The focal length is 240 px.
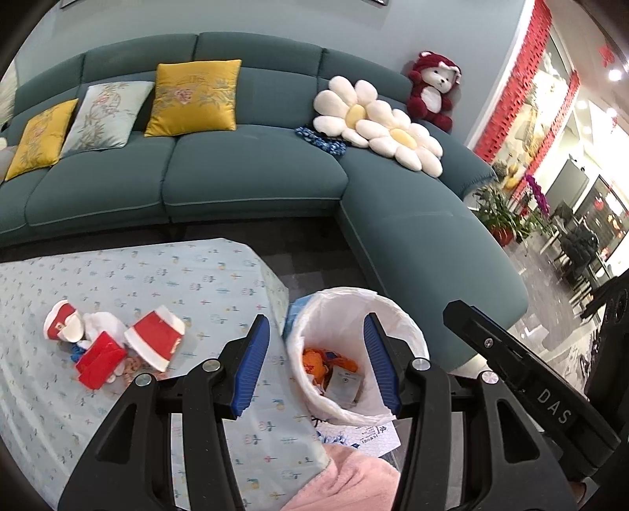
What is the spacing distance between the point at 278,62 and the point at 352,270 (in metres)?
1.198

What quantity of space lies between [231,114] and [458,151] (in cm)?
130.6

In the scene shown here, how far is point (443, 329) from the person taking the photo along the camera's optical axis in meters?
0.557

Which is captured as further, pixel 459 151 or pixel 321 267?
pixel 459 151

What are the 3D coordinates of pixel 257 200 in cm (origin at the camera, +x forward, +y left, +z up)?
(83.0, 20.6, 19.4)

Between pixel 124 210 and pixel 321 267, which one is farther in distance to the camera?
pixel 321 267

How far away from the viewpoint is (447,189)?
3.739 feet

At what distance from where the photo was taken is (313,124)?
3.926ft

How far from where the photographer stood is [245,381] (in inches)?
3.33

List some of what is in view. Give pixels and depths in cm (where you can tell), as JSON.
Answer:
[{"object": "grey packet", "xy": [344, 385], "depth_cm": 50.7}, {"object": "teal sofa", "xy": [251, 176], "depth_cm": 79.2}, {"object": "bin", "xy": [314, 326]}, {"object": "printed paper", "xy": [370, 436], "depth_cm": 48.6}, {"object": "pink cloth", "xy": [346, 480]}]

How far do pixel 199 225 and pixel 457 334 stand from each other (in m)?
1.129

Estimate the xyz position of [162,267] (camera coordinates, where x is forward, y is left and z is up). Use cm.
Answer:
(40.2, 29.5, -2.4)

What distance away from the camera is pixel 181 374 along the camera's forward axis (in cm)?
29.2

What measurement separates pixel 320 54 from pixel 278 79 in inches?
12.44

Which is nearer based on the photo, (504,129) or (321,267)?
(321,267)

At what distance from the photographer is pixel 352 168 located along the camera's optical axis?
982 mm

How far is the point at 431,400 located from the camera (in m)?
0.062

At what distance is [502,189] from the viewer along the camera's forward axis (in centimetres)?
184.0
